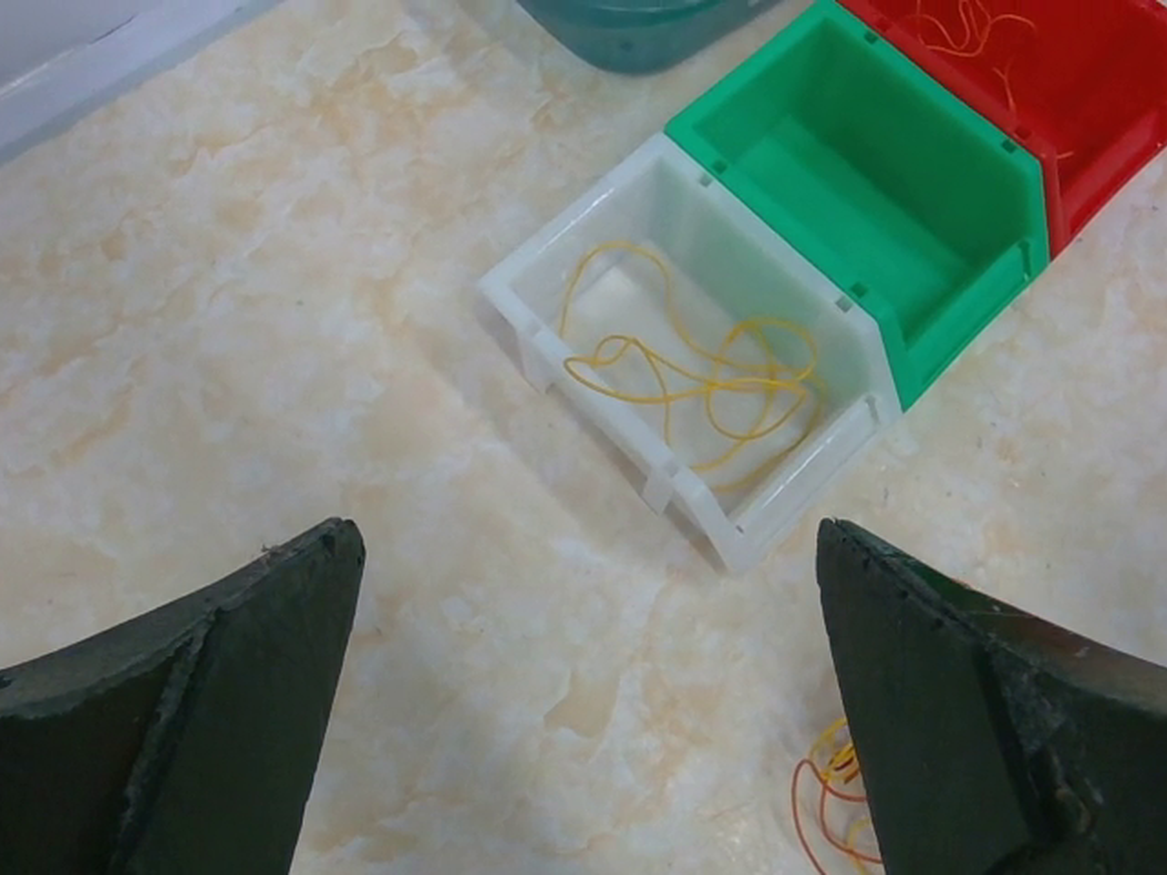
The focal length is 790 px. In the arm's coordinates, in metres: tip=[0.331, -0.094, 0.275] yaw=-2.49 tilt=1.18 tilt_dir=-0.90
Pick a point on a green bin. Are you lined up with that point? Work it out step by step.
Green bin: at (867, 192)
Spot straight below the gripper: (613, 632)
Offset right in the image: about 0.151 m
Offset up in the image: about 0.249 m
Image right, in the arm's axes = (cos(yaw), sin(yaw)) = (cos(-2.49), sin(-2.49)) = (-0.795, -0.606)
Image up, in the arm's axes = (-sin(yaw), cos(yaw)) = (0.606, -0.795)
Move = offset right * image right + offset up * image up = 0.151 * (-0.795, -0.606) + 0.249 * (0.606, -0.795) = (0.031, -0.289) m
New position = tip + move = (0.331, -0.094) + (0.031, -0.289) = (0.362, -0.383) m
Length of the move = sqrt(0.031^2 + (-0.289)^2) = 0.291 m
Lined up (within 0.02 m)? 0.291 >= 0.02, so no
